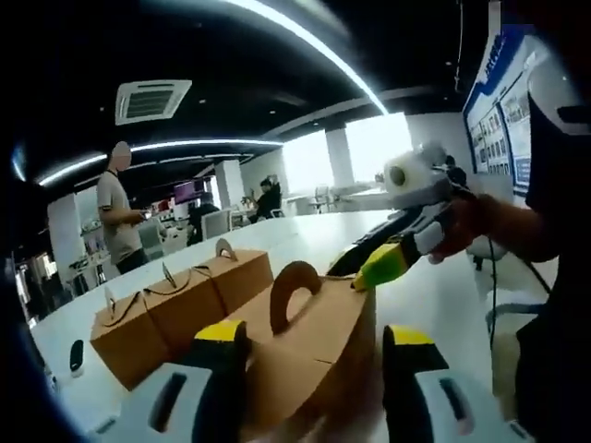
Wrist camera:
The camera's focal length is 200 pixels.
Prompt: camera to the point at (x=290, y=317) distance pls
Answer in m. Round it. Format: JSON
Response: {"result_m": 0.13}

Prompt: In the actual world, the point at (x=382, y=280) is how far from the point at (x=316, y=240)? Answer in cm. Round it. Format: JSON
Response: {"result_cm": 48}

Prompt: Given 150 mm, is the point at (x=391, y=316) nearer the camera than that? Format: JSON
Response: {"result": false}

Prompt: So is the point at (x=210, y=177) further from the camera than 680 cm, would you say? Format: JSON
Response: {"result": false}

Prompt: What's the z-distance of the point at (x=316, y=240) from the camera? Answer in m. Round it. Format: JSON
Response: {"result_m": 0.63}

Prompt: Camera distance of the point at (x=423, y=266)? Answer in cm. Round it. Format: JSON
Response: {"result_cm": 32}

